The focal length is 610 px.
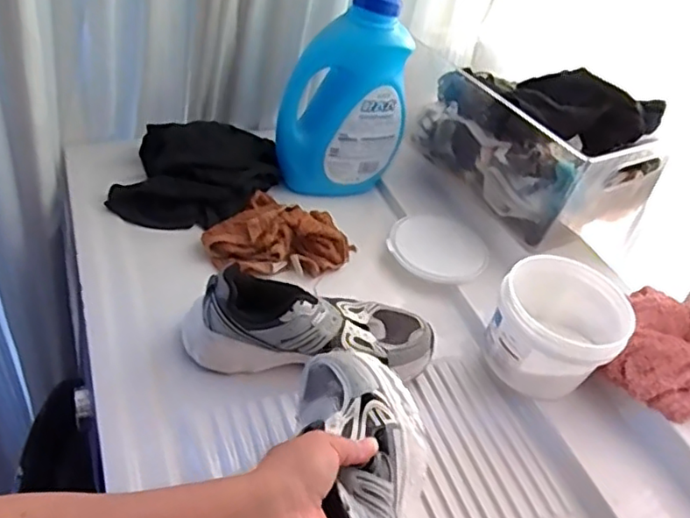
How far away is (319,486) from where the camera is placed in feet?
1.256

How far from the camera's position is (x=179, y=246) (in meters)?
0.717

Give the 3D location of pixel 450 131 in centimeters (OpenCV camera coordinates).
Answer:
(13.5, -16.6, 82.5)

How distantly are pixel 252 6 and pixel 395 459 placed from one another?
1.892ft

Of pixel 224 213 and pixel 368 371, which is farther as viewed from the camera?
pixel 224 213

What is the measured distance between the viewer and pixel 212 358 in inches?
22.58

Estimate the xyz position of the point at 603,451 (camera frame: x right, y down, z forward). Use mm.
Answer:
(256, 193, 632)

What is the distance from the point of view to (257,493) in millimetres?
356

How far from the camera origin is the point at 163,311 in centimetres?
63.4

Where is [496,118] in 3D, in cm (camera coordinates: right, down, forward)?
(17.4, -16.2, 74.0)

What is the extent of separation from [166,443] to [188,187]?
0.320 meters

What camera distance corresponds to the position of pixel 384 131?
31.53 inches

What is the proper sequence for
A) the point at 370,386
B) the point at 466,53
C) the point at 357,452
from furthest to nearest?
the point at 466,53
the point at 370,386
the point at 357,452

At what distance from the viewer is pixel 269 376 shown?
61.0cm

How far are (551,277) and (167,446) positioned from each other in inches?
17.42

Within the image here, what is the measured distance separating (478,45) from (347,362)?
0.597 meters

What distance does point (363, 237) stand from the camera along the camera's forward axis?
875 mm

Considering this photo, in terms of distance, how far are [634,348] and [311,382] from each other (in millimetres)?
335

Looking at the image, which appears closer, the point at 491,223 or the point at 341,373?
the point at 341,373

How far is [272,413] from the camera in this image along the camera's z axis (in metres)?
0.582

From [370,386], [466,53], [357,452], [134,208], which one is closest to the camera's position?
[357,452]

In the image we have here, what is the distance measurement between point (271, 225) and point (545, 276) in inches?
12.17

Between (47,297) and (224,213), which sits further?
(47,297)
